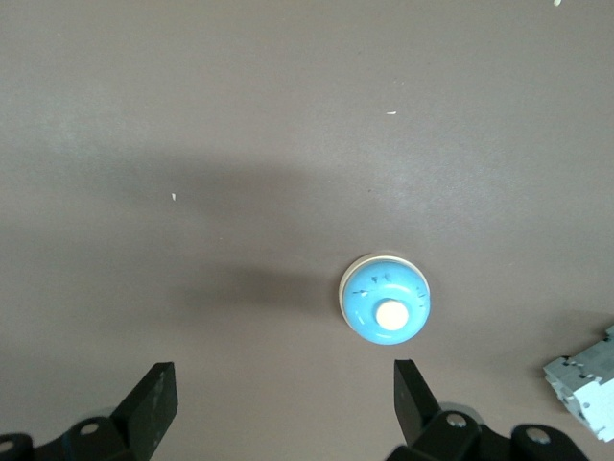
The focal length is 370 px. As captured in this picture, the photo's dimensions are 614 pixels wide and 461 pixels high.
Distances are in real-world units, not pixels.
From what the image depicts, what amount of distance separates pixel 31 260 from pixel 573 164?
0.405 m

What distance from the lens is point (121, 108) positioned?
0.264 metres

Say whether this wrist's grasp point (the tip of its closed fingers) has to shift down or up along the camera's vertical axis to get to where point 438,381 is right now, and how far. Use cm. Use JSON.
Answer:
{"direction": "down", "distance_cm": 5.5}

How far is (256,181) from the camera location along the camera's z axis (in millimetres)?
268

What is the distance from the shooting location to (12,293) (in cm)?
28.6

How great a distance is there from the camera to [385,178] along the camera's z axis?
10.38 inches

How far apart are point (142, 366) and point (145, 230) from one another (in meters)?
0.108

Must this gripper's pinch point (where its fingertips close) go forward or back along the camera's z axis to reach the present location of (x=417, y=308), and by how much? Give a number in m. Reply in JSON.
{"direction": "forward", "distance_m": 0.076}

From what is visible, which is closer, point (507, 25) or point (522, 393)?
point (507, 25)

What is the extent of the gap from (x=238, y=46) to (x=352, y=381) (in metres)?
0.259

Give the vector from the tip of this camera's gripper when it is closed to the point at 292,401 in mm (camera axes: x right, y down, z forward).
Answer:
(-3, 73, 125)

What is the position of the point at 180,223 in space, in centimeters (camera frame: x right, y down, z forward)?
(-9.5, -0.6, 27.4)

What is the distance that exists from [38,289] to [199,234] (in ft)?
0.444

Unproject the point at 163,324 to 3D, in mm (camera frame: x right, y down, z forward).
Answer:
(-112, 71, 284)

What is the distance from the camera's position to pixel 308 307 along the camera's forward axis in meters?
0.279

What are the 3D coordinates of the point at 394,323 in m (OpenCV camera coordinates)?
(0.054, 0.058, 0.236)

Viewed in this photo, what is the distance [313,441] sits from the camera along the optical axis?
292mm

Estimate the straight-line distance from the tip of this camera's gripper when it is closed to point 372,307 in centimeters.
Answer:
9.3

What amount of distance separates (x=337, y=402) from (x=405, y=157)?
0.193 metres

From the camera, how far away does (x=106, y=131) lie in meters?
0.267

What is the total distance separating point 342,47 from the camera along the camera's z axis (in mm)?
253

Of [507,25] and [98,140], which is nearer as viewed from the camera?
[507,25]

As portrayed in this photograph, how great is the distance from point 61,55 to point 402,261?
28.1cm

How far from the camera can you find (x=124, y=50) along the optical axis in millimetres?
259
